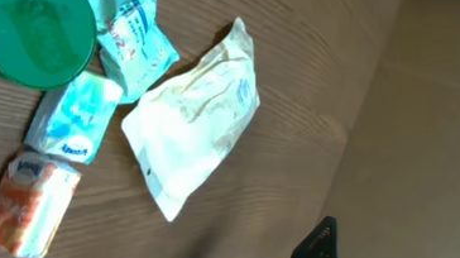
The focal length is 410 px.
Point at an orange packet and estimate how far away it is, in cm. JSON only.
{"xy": [38, 181], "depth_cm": 30.8}
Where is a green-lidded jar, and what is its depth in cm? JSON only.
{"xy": [1, 13], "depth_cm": 20.8}
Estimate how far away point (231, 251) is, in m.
0.725
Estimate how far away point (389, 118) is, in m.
1.036
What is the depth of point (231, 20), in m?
0.494
